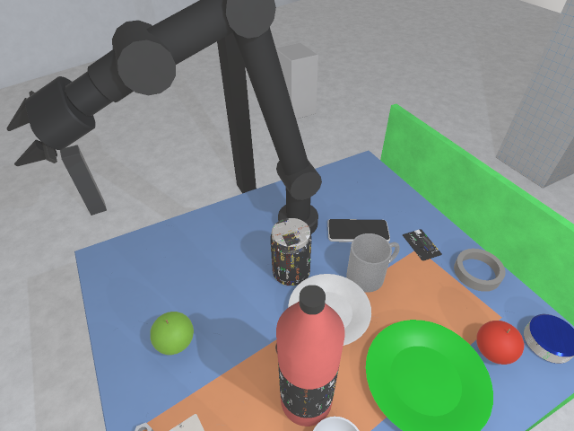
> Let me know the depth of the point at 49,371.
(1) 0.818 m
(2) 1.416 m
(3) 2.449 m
2
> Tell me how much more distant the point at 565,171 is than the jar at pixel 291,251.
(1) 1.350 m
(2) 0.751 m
1
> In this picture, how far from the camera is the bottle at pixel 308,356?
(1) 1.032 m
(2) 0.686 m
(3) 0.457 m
3
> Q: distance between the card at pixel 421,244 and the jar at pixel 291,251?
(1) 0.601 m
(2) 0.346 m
2
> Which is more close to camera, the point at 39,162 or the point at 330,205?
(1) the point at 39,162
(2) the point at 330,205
2
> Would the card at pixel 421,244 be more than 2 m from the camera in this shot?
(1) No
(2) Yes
1
